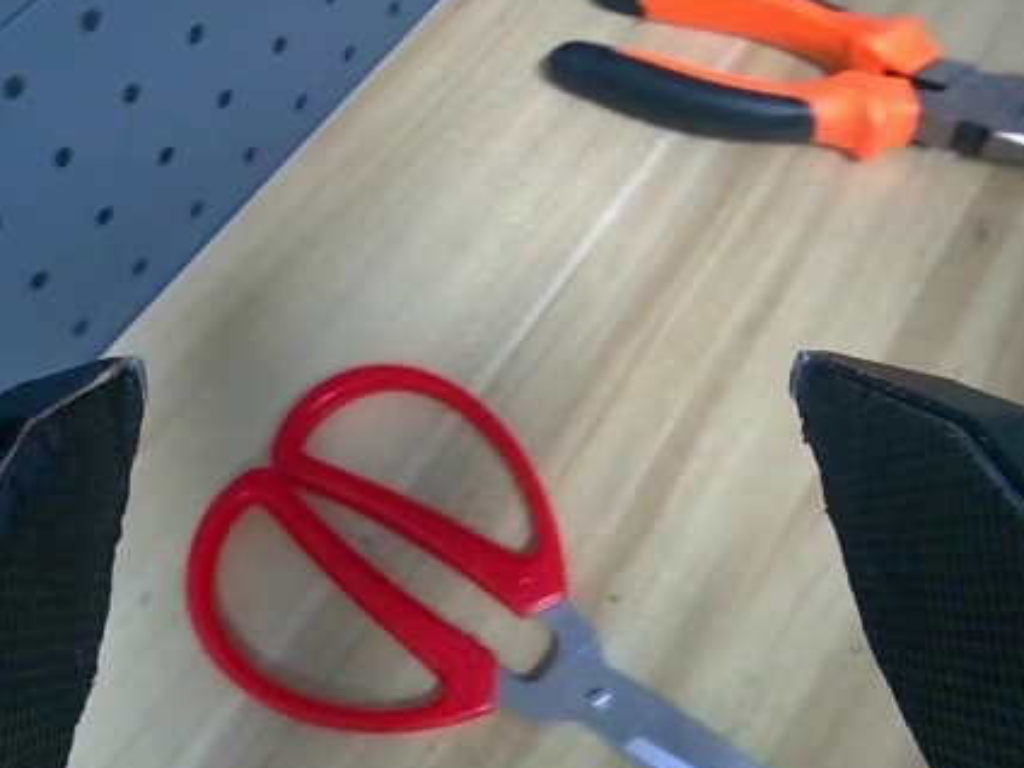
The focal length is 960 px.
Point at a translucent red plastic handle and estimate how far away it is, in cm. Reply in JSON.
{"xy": [525, 580], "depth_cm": 22.2}
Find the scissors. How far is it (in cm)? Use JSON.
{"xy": [573, 687], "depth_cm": 21.4}
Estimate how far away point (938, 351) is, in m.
0.24
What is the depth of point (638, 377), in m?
0.25
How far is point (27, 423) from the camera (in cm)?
7.7
